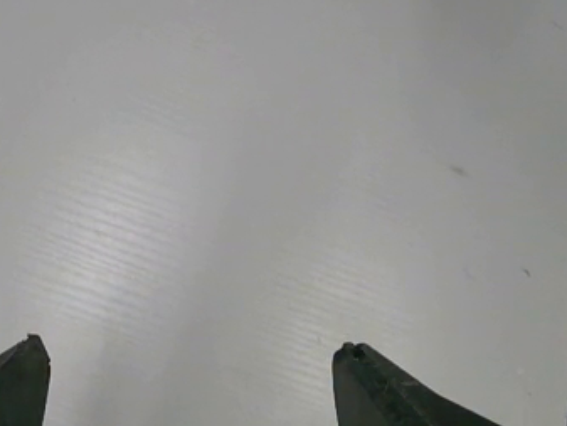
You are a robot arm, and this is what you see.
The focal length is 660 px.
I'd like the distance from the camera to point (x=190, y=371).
The camera is 0.296 m from point (x=190, y=371).

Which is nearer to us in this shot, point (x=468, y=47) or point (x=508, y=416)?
Point (x=508, y=416) is nearer.

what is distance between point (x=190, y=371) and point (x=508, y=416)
~0.162 m

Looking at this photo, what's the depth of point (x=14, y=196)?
Roughly 0.306 m from the viewpoint.

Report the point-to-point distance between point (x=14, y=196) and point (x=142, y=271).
Approximately 0.071 m.

